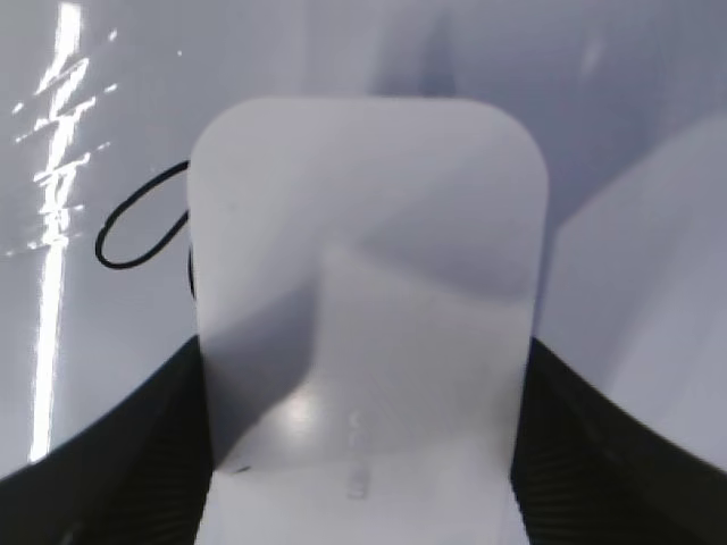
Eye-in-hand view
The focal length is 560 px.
Q1. What's the distance to the point at (489, 278) from the camera position (centimetres)?
A1. Approx. 9.9 cm

Q2. How much distance separates the camera from the point at (73, 349) (centimetres)?
A2. Approx. 19.0 cm

Q3. Tell me the distance between the camera and the eraser seen at (364, 295). Answer in centimetres.
A3. Approx. 10.0 cm

Q4. Depth of the point at (709, 231) from the viewer (centimetres)?
A4. Approx. 15.3 cm

Q5. Checking: how far is the point at (286, 36) from my camera right now (centimetres)?
A5. Approx. 14.7 cm

Q6. Measure how far the eraser seen at (364, 295) and the point at (44, 397) are from each other. Answer in centimetres.
A6. Approx. 15.7 cm

Q7. Give the depth of the point at (428, 293) relative to the camera. Answer in centimetres.
A7. Approx. 10.0 cm

Q8. depth of the point at (44, 397)
Answer in centimetres.
A8. Approx. 19.9 cm

